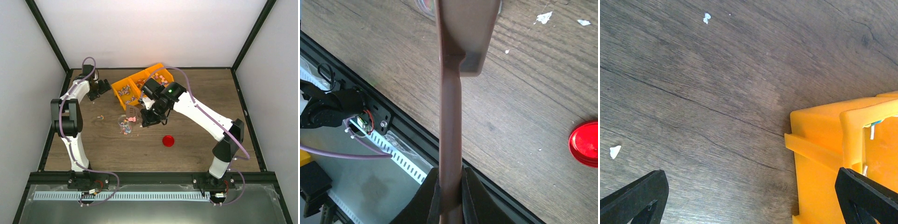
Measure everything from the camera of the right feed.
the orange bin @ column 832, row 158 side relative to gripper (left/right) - Right.
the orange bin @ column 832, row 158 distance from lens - 12 centimeters.
